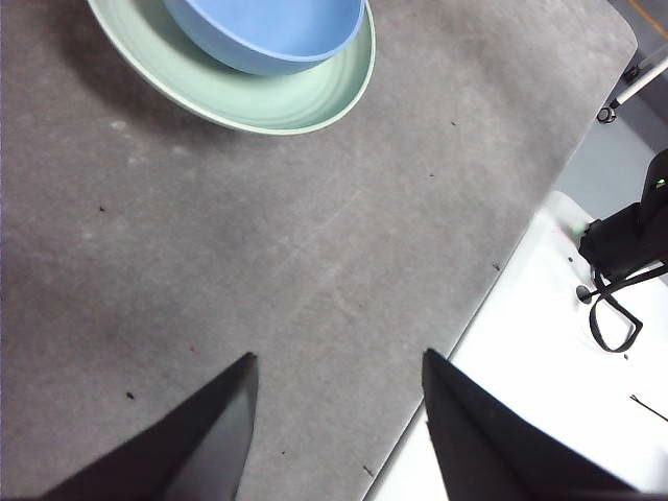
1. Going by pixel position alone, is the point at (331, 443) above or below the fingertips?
below
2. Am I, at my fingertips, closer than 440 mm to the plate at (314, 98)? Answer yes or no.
yes
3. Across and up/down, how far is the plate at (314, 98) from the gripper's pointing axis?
left 23 mm, then up 52 mm
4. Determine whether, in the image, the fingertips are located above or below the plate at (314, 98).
below
